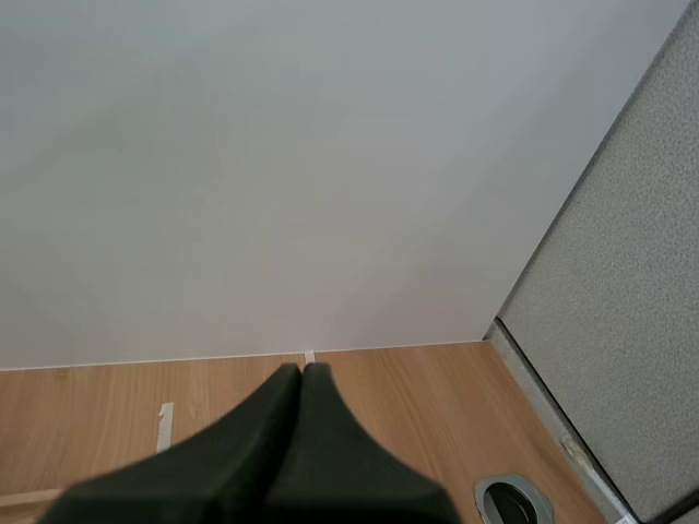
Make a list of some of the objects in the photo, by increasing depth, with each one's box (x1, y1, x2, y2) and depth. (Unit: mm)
white tape strip: [156, 403, 174, 453]; 429 mm
gray fabric partition: [500, 1, 699, 520]; 430 mm

